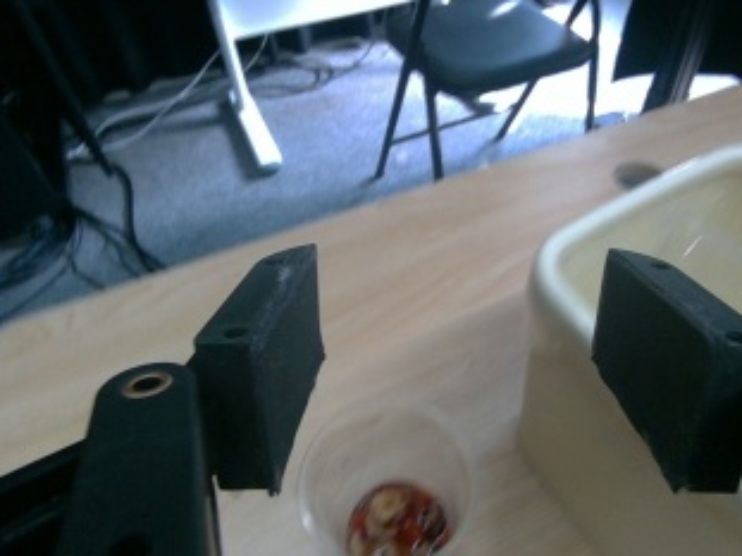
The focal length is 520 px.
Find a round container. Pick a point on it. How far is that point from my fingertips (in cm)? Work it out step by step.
Where the fingertips would meet: at (456, 304), depth ≈ 11.4 cm
Round container: at (392, 442), depth ≈ 29.5 cm
Forward = object depth - fingertip depth = 29.5 - 11.4 = 18.1 cm
Right of the fingertips ≈ -2.1 cm
Down from the fingertips ≈ 9.1 cm
Distance = √(forward² + right² + down²) = √(18.1² + (-2.1)² + 9.1²) = 20.4 cm
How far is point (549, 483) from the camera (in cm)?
28.4
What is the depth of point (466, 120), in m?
1.64
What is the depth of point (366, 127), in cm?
167.1
